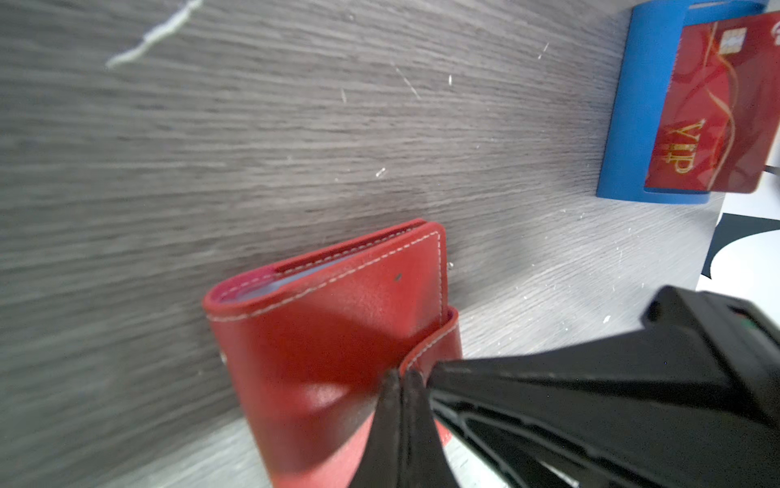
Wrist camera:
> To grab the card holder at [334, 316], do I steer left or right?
left
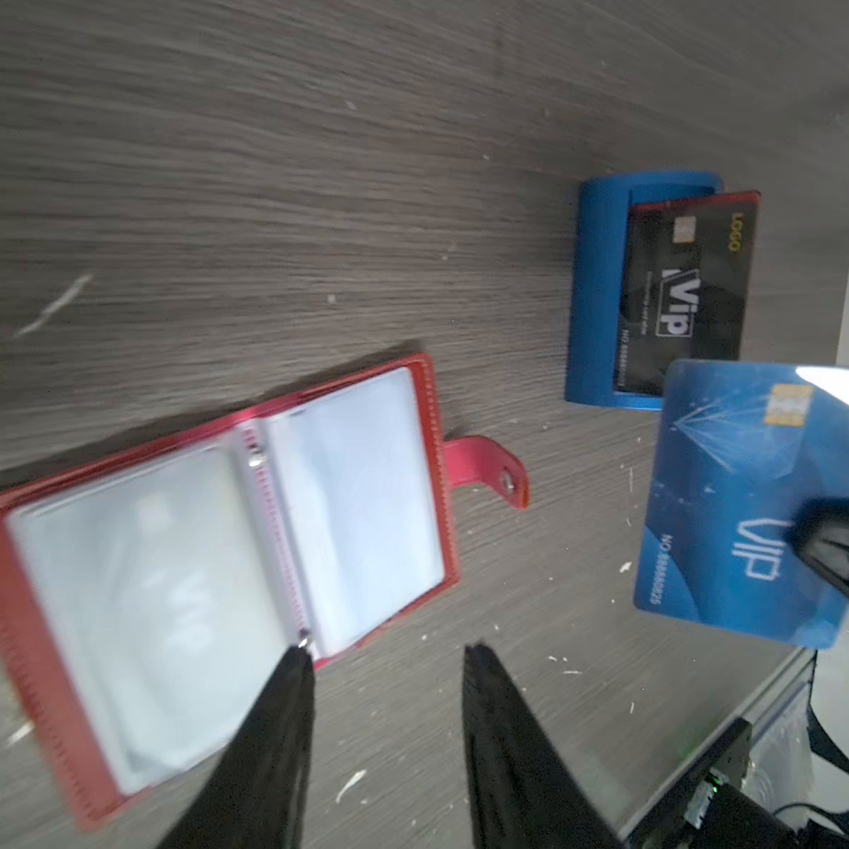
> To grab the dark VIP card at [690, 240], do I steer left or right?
right
